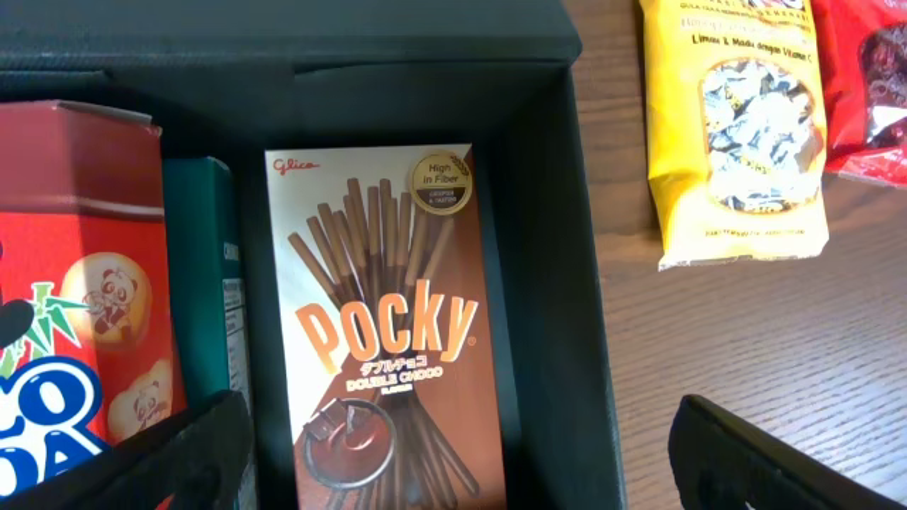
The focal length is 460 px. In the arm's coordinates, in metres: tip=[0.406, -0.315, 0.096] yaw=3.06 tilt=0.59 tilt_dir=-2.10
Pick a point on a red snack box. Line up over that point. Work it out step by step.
Red snack box: pixel (80, 284)
Spot straight below the gripper: (395, 361)
Gap right in the picture ≈ -0.074 m
Gap up in the picture ≈ 0.027 m
Picture right, in the arm's axes = (cos(yaw), sin(yaw)) = (cos(3.06), sin(3.06)) = (-0.997, 0.082)
Picture up, in the arm's axes = (-sin(yaw), cos(yaw)) = (-0.082, -0.997)
Move = gap right × picture right + gap up × picture up = -0.074 × (-0.997, 0.082) + 0.027 × (-0.082, -0.997) = (0.072, -0.033) m
New position = tip + move = (0.406, -0.315) + (0.072, -0.033) = (0.478, -0.348) m
Length of the move = √(0.072² + (-0.033)²) = 0.079 m
Already lined up (within 0.02 m)? 0.079 ≥ 0.02, so no
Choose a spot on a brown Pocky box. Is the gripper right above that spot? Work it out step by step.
Brown Pocky box: pixel (383, 335)
Spot straight below the gripper: (395, 361)
Gap right in the picture ≈ -0.005 m
Gap up in the picture ≈ 0.010 m
Picture right, in the arm's axes = (cos(yaw), sin(yaw)) = (cos(3.06), sin(3.06)) = (-0.997, 0.082)
Picture up, in the arm's axes = (-sin(yaw), cos(yaw)) = (-0.082, -0.997)
Move = gap right × picture right + gap up × picture up = -0.005 × (-0.997, 0.082) + 0.010 × (-0.082, -0.997) = (0.004, -0.010) m
New position = tip + move = (0.406, -0.315) + (0.004, -0.010) = (0.410, -0.325) m
Length of the move = √(0.004² + (-0.010)²) = 0.011 m
Lined up (within 0.02 m)? 0.011 < 0.02, so yes
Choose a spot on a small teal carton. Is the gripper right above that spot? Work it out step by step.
Small teal carton: pixel (199, 284)
Spot straight below the gripper: (395, 361)
Gap right in the picture ≈ -0.063 m
Gap up in the picture ≈ 0.027 m
Picture right, in the arm's axes = (cos(yaw), sin(yaw)) = (cos(3.06), sin(3.06)) = (-0.997, 0.082)
Picture up, in the arm's axes = (-sin(yaw), cos(yaw)) = (-0.082, -0.997)
Move = gap right × picture right + gap up × picture up = -0.063 × (-0.997, 0.082) + 0.027 × (-0.082, -0.997) = (0.061, -0.032) m
New position = tip + move = (0.406, -0.315) + (0.061, -0.032) = (0.467, -0.347) m
Length of the move = √(0.061² + (-0.032)²) = 0.069 m
Lined up (within 0.02 m)? 0.069 ≥ 0.02, so no
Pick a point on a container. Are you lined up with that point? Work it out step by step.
Container: pixel (546, 213)
Spot straight below the gripper: (395, 361)
Gap right in the picture ≈ 0.043 m
Gap up in the picture ≈ 0.052 m
Picture right, in the arm's axes = (cos(yaw), sin(yaw)) = (cos(3.06), sin(3.06)) = (-0.997, 0.082)
Picture up, in the arm's axes = (-sin(yaw), cos(yaw)) = (-0.082, -0.997)
Move = gap right × picture right + gap up × picture up = 0.043 × (-0.997, 0.082) + 0.052 × (-0.082, -0.997) = (-0.047, -0.048) m
New position = tip + move = (0.406, -0.315) + (-0.047, -0.048) = (0.359, -0.363) m
Length of the move = √((-0.047)² + (-0.048)²) = 0.067 m
Lined up (within 0.02 m)? 0.067 ≥ 0.02, so no
